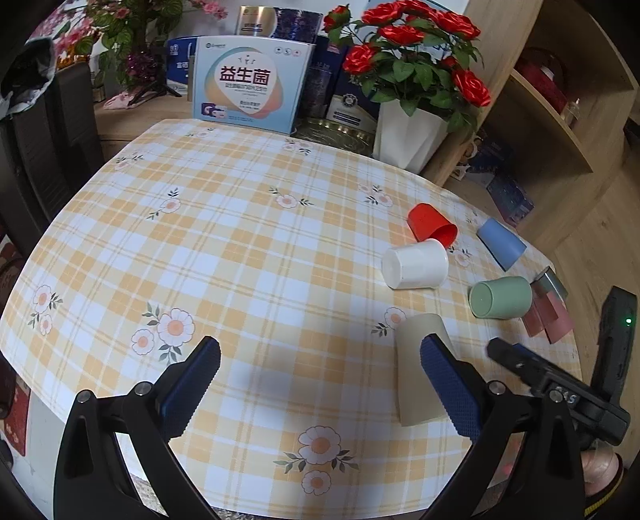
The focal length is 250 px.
Prompt: How wide should I open the fingers to get around the white cup located at (x=414, y=266)?
Response: 0.051 meters.

Prompt: I need the actual distance from the white cup located at (x=414, y=266) to the green cup located at (x=503, y=299), not the on-screen one.
Response: 0.157 meters.

Prompt: For the log: distance between the red cup located at (x=425, y=221) and the rose pot located at (x=405, y=143)?
Response: 0.205 meters.

Prompt: Tell me the distance from the viewpoint to the rose pot.
Response: 0.426 meters.

